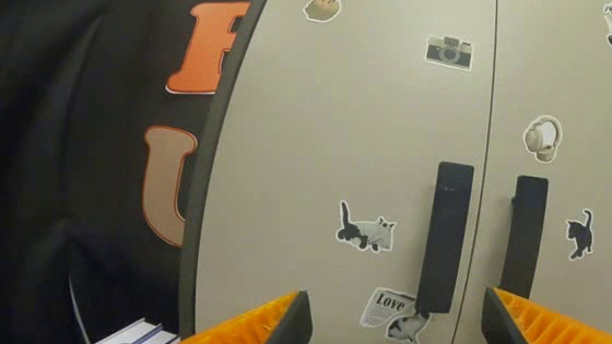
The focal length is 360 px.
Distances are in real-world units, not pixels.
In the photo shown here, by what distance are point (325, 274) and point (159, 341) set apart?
1.109 feet

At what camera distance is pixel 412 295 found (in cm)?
27.7

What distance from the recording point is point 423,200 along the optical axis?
0.917 feet

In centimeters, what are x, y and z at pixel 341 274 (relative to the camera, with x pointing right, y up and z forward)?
(2.6, -10.0, 28.9)

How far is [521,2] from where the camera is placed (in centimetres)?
27.7

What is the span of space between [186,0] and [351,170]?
828 mm

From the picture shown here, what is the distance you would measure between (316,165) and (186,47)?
67.9 cm

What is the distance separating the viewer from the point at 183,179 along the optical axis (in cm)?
78.0

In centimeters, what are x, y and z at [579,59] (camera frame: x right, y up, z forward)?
(28.1, 13.2, 26.4)

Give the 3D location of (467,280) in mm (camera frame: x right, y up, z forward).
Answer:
(135, -113, 272)

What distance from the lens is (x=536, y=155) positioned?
26.6 centimetres

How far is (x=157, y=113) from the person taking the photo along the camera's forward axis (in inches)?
30.99

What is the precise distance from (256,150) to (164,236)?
0.604 metres

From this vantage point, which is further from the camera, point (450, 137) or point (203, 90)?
point (203, 90)

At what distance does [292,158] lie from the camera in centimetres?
30.1

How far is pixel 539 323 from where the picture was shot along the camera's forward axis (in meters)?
0.097

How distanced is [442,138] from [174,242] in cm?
70.8

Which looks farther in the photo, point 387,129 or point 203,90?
point 203,90

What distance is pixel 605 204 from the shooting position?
0.251m

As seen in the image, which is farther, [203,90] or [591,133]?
[203,90]

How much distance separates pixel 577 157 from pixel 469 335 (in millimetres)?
224
